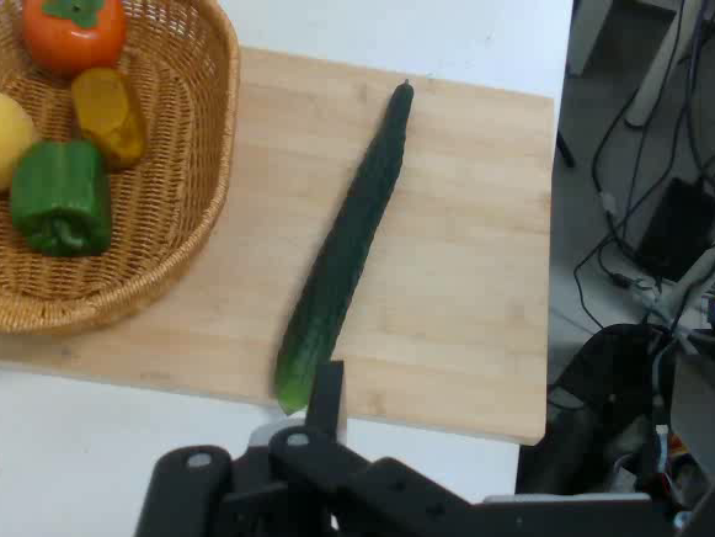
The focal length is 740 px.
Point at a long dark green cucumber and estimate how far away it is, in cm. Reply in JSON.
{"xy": [346, 246], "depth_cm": 60.7}
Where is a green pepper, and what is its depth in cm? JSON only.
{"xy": [60, 196], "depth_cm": 55.2}
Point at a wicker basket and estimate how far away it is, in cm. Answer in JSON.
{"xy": [179, 264], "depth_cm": 54.7}
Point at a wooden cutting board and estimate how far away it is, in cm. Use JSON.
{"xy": [474, 309], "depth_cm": 62.8}
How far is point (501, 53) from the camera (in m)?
0.784
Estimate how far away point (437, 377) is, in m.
0.595
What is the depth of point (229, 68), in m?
0.623
